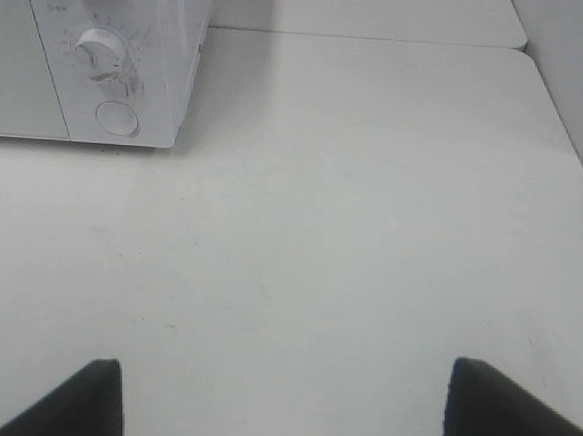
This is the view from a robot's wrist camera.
If the gripper swept sideways toward the knob @ (100, 51), which of its sides, right or left, would the gripper reach last, as seen from the camera? Format: JSON -> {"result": "left"}
From the camera's view, if the gripper moved a little rightward, would the space between it and the round button @ (116, 116) get larger or smaller? Format: JSON -> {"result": "larger"}
